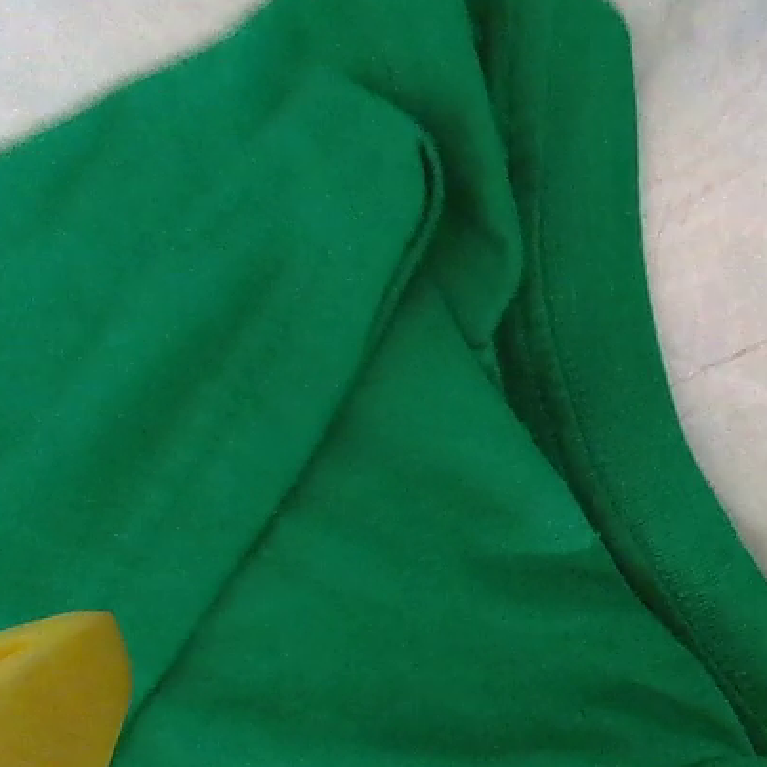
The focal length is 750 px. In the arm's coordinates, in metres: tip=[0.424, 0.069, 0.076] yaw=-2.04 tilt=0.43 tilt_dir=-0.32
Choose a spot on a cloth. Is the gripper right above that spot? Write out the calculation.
Cloth: pixel (271, 359)
Where the gripper would land: (514, 548)
Offset right in the image ≈ -0.043 m
Offset up in the image ≈ 0.036 m
Image right, in the arm's axes = (cos(yaw), sin(yaw)) = (cos(-2.04), sin(-2.04)) = (-0.452, -0.892)
Image up, in the arm's axes = (-sin(yaw), cos(yaw)) = (0.892, -0.452)
Move = offset right * image right + offset up * image up = -0.043 * (-0.452, -0.892) + 0.036 * (0.892, -0.452) = (0.052, 0.022) m
Target = tip + move = (0.424, 0.069) + (0.052, 0.022) = (0.476, 0.091) m
Length of the move = sqrt(0.052^2 + 0.022^2) = 0.056 m
Lined up (within 0.02 m)? 0.056 >= 0.02, so no
